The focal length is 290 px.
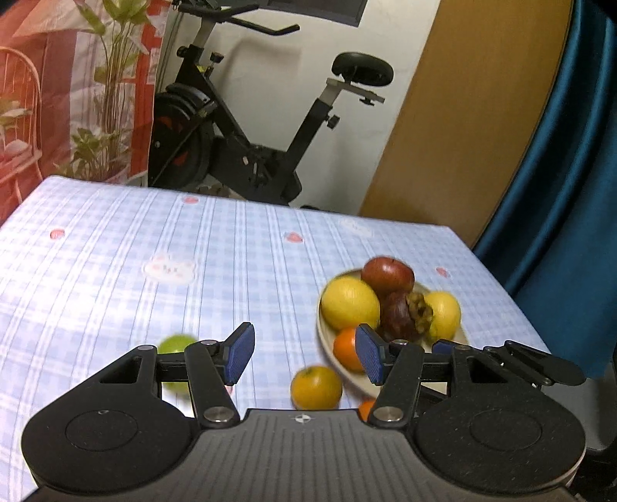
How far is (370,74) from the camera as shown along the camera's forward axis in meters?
0.741

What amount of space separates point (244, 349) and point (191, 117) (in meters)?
1.116

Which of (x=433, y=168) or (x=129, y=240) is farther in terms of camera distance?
(x=433, y=168)

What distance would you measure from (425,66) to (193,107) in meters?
0.862

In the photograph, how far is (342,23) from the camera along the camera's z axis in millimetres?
896

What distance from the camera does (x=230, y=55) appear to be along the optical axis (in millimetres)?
1019

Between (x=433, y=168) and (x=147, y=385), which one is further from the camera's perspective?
(x=433, y=168)

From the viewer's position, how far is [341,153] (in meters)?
1.218

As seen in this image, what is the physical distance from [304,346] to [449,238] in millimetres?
469

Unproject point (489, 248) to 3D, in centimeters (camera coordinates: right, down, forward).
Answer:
(45.4, -2.6, 63.7)

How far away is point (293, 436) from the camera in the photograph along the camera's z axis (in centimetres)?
5.3

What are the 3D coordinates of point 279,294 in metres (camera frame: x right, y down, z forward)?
(-0.036, 0.040, 0.326)

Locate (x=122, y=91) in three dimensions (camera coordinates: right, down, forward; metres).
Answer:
(-0.632, -0.560, 0.691)

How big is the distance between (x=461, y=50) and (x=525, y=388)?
66.2cm

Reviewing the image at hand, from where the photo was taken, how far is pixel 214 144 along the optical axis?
1.064 m

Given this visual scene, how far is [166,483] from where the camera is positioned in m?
0.035

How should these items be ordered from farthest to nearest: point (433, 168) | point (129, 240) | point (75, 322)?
point (433, 168) > point (129, 240) > point (75, 322)

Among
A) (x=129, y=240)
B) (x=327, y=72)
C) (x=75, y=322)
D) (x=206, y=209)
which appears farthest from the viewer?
(x=327, y=72)

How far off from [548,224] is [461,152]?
0.261 metres

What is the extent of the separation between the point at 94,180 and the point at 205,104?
0.506 metres

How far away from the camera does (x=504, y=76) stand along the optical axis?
433mm

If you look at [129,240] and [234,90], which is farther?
[234,90]

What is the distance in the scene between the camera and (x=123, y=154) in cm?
85.4
